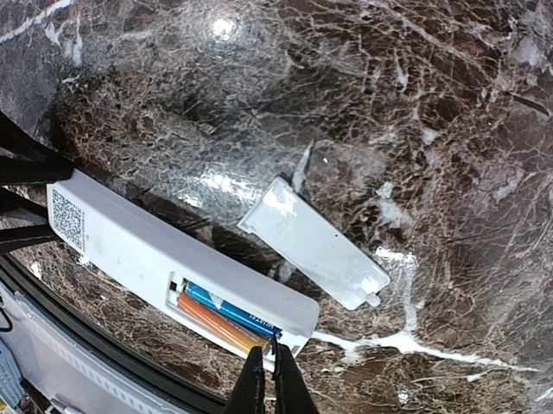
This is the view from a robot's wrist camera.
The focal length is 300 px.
Q1. Which is closest to the camera between the spot at pixel [84, 166] and the spot at pixel [123, 18]?
(A) the spot at pixel [123, 18]
(B) the spot at pixel [84, 166]
A1. (A) the spot at pixel [123, 18]

Q2. What is the distance between the spot at pixel [135, 38] and the spot at pixel [84, 166], measured point to point?
(A) 16.3 cm
(B) 7.4 cm
(C) 11.0 cm
(D) 5.0 cm
A2. (B) 7.4 cm

Q3. From this vantage point, how far off is the spot at pixel [231, 170]?
(A) 6.8 cm
(B) 11.4 cm
A3. (B) 11.4 cm

Q4. So which is further, the spot at pixel [54, 385] or the spot at pixel [219, 252]?
(A) the spot at pixel [219, 252]
(B) the spot at pixel [54, 385]
A4. (B) the spot at pixel [54, 385]

Q5. Could you estimate how far the spot at pixel [176, 164] is from the camera?
(A) 7.1 cm
(B) 12.0 cm
A5. (B) 12.0 cm

Q6. How far is the spot at pixel [219, 252] from the spot at pixel [54, 385]?
(A) 170.8 cm
(B) 91.8 cm
(C) 49.4 cm
A6. (C) 49.4 cm

Q7. Distance of the spot at pixel [135, 38] from the lens?
(A) 17.2 cm
(B) 10.3 cm
(C) 6.2 cm
A7. (B) 10.3 cm

